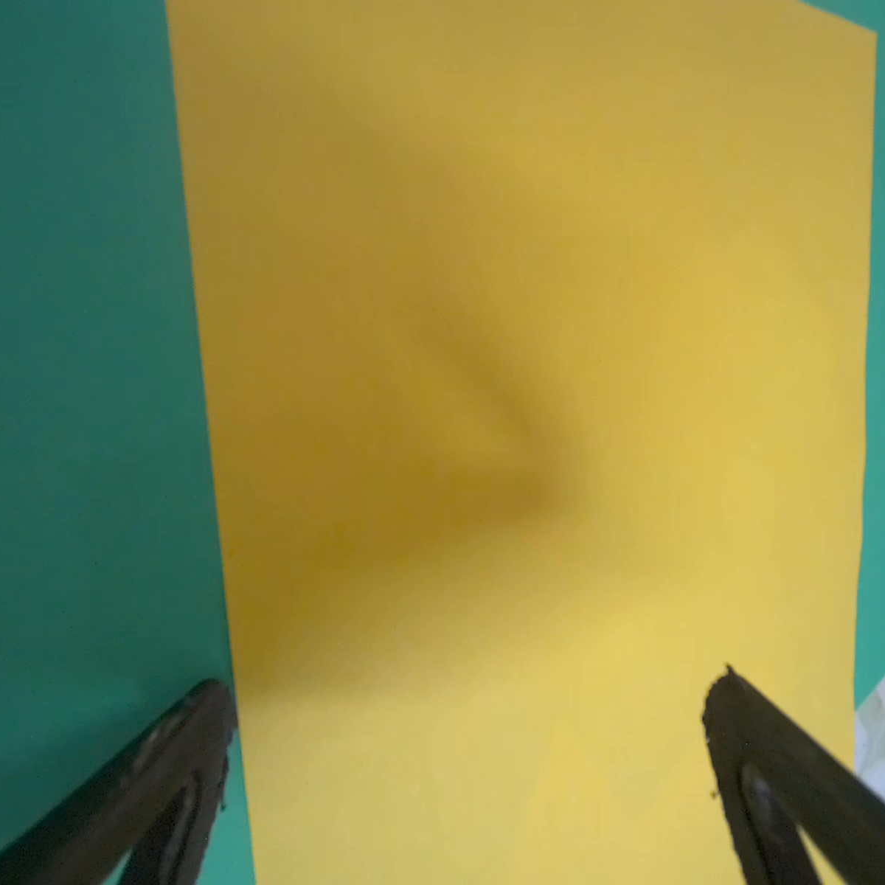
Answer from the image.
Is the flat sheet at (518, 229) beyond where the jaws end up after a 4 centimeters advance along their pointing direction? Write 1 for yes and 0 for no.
1

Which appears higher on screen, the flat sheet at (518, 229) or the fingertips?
the flat sheet at (518, 229)

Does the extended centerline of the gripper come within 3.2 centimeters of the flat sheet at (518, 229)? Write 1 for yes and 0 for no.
0

